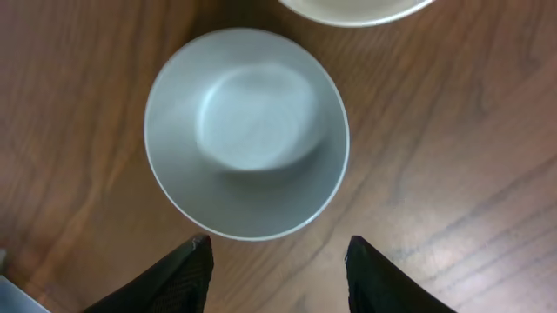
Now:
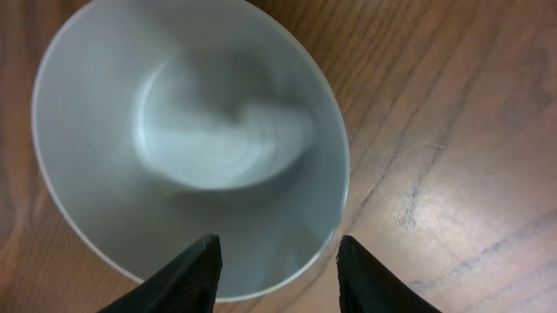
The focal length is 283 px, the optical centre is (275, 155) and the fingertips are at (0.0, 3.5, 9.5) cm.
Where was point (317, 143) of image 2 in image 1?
[328, 137]
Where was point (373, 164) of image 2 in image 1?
[367, 157]
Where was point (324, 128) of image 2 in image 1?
[333, 125]
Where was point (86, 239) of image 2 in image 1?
[164, 189]
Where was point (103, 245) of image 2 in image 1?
[173, 197]
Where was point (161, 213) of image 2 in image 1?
[209, 184]
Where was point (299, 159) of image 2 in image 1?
[314, 150]
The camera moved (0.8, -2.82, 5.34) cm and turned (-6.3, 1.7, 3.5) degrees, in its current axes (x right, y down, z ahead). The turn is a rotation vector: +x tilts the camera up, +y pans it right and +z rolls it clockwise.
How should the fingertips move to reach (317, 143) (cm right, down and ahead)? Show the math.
Same point in image 1: (328, 137)
Lens distortion: small
With the camera's turn undone = (328, 137) rotated by (6.3, -1.7, -3.5) degrees = (318, 103)
Shift in y = 103 - 143 = -40 px
Pixels from centre = 103 - 155 = -52 px
Depth = (focal length * move down - pixels from centre * move ahead) / shift = (283 * (-2.82) - (-52) * 5.34) / (-40) = (-798.06 - (-277.68)) / (-40) = -520.38 / (-40) = 13.0 cm
Right of the camera = (x - centre x) * depth / focal length = (317 - 275) * 13.0 / 283 = 1.9 cm
Down from the camera = (y - centre y) * depth / focal length = (143 - 155) * 13.0 / 283 = -0.6 cm
From the fingertips = (right, down, depth) - fingertips = (1.9, -0.6, 13.0) - (0.0, 3.5, 9.5) = (1.9, -4.1, 3.5) cm
If I closed now, would that point be between the fingertips? no
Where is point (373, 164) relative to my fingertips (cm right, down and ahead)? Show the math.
Same point in image 1: (367, 157)
Lens distortion: small
With the camera's turn undone = (367, 157) rotated by (6.3, -1.7, -3.5) degrees = (357, 121)
Shift in y = 121 - 164 = -43 px
Pixels from centre = 121 - 155 = -34 px
Depth = (focal length * move down - pixels from centre * move ahead) / shift = (283 * (-2.82) - (-34) * 5.34) / (-43) = (-798.06 - (-181.56)) / (-43) = -616.5 / (-43) = 14.3 cm
Right of the camera = (x - centre x) * depth / focal length = (373 - 275) * 14.3 / 283 = 5.0 cm
Down from the camera = (y - centre y) * depth / focal length = (164 - 155) * 14.3 / 283 = 0.5 cm
From the fingertips = (right, down, depth) - fingertips = (5.0, 0.5, 14.3) - (0.0, 3.5, 9.5) = (5.0, -3.0, 4.8) cm
If I closed now, would that point be between the fingertips? no
